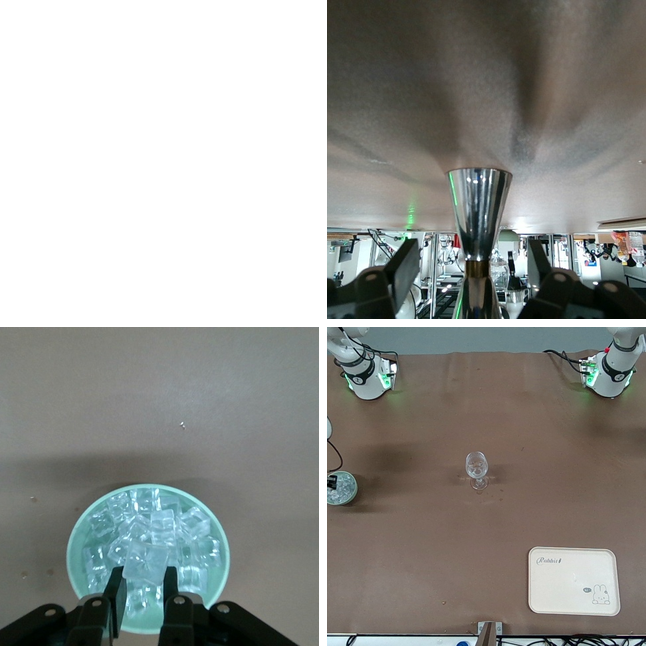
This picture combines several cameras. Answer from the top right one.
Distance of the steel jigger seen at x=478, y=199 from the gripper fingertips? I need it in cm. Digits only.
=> 5.0
